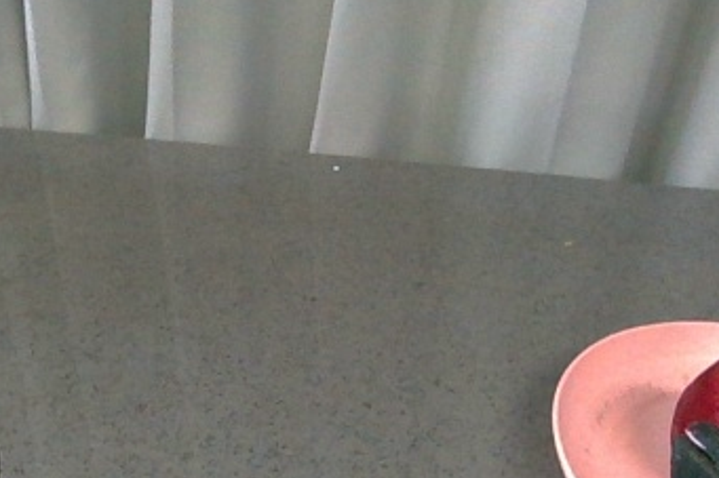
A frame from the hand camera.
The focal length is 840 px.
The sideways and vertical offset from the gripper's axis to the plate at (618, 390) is 194 mm to the right and 217 mm down.
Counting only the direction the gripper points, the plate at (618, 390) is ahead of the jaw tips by 287 mm.
